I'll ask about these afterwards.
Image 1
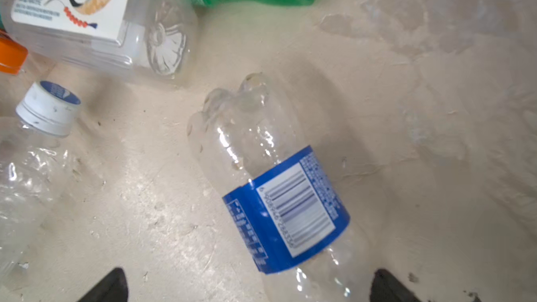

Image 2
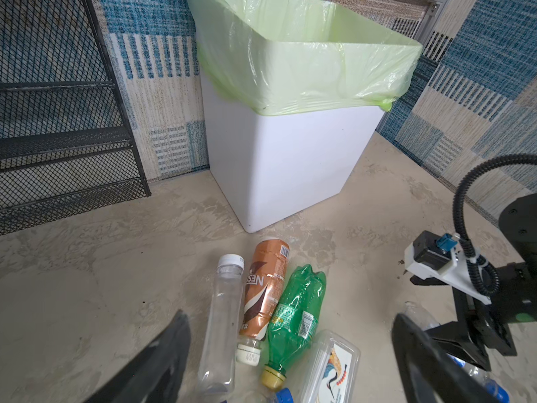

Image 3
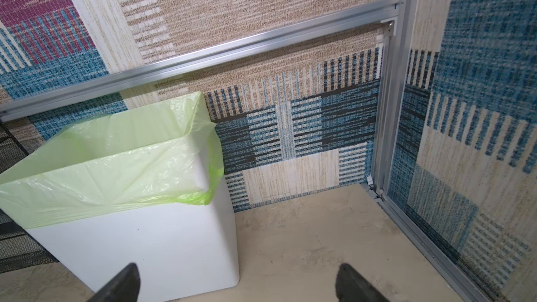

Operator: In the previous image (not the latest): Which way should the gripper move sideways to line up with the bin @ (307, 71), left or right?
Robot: right
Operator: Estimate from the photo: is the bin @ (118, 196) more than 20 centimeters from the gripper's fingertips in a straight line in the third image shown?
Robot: yep
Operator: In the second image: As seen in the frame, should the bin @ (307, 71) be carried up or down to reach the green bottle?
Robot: down
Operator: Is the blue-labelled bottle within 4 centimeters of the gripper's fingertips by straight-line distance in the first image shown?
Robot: nope
